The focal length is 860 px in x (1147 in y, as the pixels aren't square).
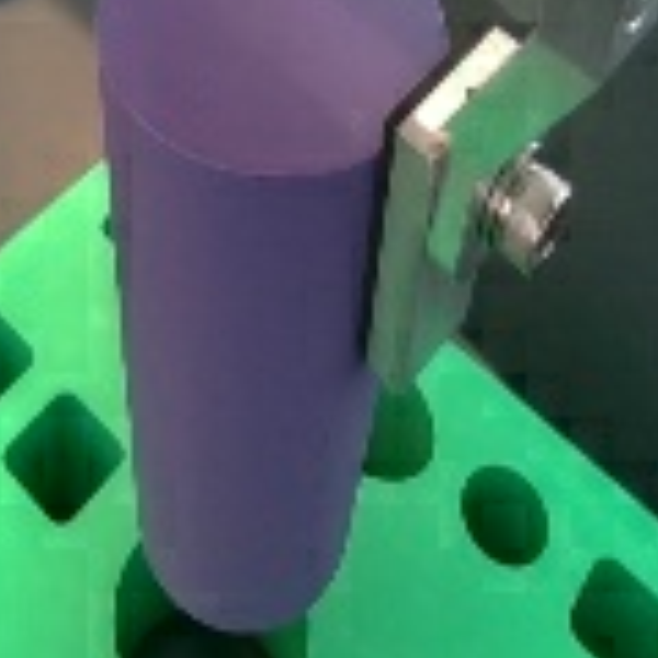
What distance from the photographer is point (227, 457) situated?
0.456ft

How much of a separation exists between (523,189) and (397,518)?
0.153 metres

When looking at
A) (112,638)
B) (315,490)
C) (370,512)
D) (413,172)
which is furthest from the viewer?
(370,512)

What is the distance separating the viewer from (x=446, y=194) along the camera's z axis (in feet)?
0.356

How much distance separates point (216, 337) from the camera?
122 mm

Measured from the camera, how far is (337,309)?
0.124 metres

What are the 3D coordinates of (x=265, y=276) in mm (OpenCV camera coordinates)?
(-9, -5, 115)

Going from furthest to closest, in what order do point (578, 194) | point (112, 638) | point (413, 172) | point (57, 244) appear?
point (578, 194) → point (57, 244) → point (112, 638) → point (413, 172)

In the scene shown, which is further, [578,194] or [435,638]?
[578,194]

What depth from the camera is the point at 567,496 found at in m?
0.267

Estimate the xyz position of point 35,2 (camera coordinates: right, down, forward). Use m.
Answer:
(-0.148, -0.123, 0.423)

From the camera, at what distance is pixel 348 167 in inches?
4.23

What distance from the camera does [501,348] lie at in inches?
13.82

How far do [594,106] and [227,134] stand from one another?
0.752ft

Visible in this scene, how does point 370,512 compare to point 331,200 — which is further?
point 370,512

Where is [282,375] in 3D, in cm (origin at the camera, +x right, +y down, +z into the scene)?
(-0.7, 0.5, 12.7)

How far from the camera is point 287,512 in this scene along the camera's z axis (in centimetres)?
15.2

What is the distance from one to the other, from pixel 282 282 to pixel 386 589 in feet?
0.456

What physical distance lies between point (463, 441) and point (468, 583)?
3.7 cm

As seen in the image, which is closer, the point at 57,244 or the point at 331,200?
the point at 331,200

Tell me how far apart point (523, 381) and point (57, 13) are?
261 mm

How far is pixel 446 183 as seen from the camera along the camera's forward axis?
0.352 feet

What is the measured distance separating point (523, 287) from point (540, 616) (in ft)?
0.395
